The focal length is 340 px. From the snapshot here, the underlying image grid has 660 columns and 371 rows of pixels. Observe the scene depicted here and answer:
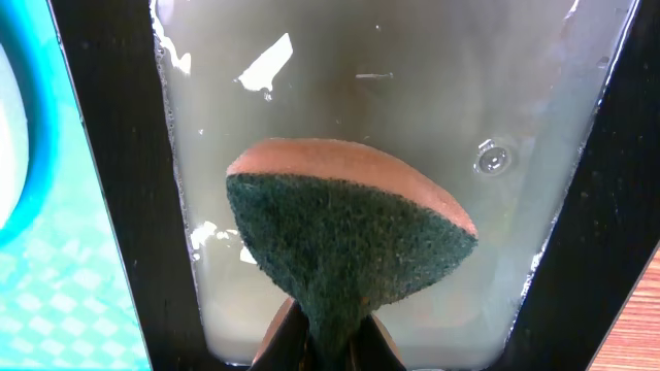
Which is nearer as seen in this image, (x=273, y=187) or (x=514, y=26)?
(x=273, y=187)

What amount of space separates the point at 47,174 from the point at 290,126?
110mm

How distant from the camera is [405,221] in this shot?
72 millimetres

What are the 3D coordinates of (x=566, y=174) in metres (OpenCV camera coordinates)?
(0.105, -0.004, 0.146)

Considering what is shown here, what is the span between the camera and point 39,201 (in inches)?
5.95

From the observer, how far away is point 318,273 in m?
0.072

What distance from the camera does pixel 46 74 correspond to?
127 millimetres

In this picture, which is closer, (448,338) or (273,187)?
(273,187)

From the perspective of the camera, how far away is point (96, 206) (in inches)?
6.01

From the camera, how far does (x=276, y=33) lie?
121 mm

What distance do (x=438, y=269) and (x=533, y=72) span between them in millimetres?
96

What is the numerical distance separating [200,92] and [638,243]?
17.2 centimetres

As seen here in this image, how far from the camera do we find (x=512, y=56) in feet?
0.409

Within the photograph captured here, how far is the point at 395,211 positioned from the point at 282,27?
85mm

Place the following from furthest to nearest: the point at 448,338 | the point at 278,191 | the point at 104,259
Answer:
1. the point at 448,338
2. the point at 104,259
3. the point at 278,191

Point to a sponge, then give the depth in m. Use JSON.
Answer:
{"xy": [351, 247], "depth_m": 0.071}

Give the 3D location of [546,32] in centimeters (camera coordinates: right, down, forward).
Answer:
(8.0, -5.5, 12.1)

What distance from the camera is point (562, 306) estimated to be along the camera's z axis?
6.01 inches
